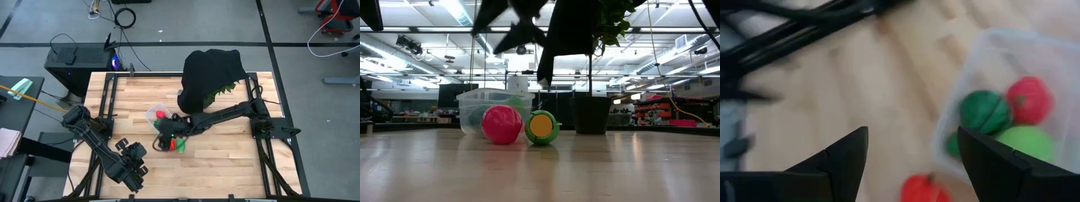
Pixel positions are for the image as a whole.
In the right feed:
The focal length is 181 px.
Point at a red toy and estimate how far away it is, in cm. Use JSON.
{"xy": [1029, 100], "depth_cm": 21.2}
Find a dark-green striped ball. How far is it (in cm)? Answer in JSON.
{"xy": [984, 112], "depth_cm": 20.1}
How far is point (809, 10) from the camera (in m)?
0.36
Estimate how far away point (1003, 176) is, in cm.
6.8
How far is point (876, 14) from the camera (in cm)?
38.2
